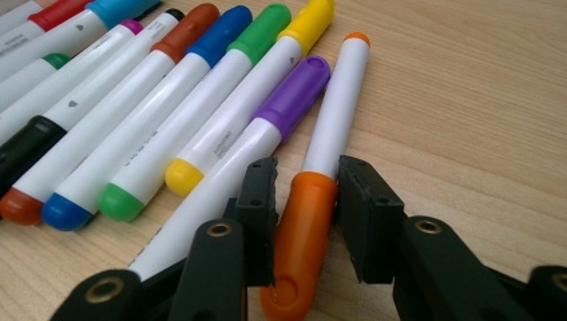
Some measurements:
Q: In this image, which is closer: point (372,100) or the orange marker near (304,226)?
A: the orange marker near (304,226)
Q: I'd like the distance from the camera to point (320,126). Don't use digits.
A: ten centimetres
Q: How far apart are the orange marker near (304,226) and point (380,306) in real space, point to point? Don't use digits.
A: four centimetres
Q: From the camera's point of view, is point (368,281) more than 13 centimetres away? True or false?
A: false
Q: what depth is point (380,306) at
Don't use digits.
A: ten centimetres
Q: Give the depth of point (487,169) relative to the camera. Don't use digits.
A: twelve centimetres
